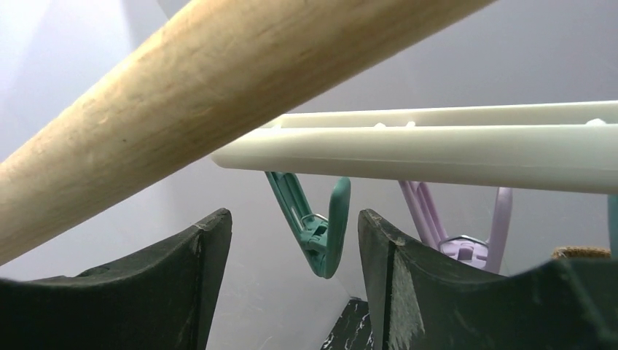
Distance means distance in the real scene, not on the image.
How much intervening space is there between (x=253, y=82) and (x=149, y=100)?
0.074ft

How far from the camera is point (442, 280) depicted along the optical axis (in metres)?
0.062

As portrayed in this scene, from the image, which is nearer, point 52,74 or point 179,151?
point 179,151

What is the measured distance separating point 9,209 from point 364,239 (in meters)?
0.117

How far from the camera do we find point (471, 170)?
8.1cm

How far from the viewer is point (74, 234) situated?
1.554 ft

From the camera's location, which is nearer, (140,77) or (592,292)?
(592,292)

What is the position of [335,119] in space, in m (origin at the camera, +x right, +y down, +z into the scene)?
(0.010, -0.021, 0.117)

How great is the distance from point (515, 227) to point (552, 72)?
0.713 feet

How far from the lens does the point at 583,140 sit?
0.070 m

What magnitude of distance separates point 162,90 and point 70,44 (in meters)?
0.593

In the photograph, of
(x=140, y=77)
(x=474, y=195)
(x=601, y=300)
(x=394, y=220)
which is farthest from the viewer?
(x=394, y=220)

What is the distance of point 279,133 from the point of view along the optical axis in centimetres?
11.0

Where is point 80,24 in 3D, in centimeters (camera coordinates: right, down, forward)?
(-37.3, -25.0, 50.8)

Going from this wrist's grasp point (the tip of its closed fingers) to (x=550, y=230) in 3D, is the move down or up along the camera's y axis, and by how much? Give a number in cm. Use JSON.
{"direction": "down", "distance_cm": 5.2}

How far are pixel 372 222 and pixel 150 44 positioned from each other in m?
0.090

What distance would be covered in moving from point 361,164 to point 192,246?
59mm

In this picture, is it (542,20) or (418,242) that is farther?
(542,20)

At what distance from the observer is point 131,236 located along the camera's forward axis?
0.522 metres

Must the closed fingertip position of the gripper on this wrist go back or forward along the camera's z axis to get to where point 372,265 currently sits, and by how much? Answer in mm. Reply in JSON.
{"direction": "back", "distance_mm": 33}

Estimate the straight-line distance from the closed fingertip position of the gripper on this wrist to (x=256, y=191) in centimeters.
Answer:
54.4

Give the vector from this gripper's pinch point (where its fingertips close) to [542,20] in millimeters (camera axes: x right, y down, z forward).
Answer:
(238, -173, 159)

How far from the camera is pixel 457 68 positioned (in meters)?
0.376

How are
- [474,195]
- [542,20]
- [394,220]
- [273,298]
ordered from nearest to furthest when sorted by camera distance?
[542,20]
[474,195]
[394,220]
[273,298]

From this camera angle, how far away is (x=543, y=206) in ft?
1.322

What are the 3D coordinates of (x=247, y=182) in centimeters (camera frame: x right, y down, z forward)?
(-13.2, 0.9, 67.1)

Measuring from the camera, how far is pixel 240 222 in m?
0.650
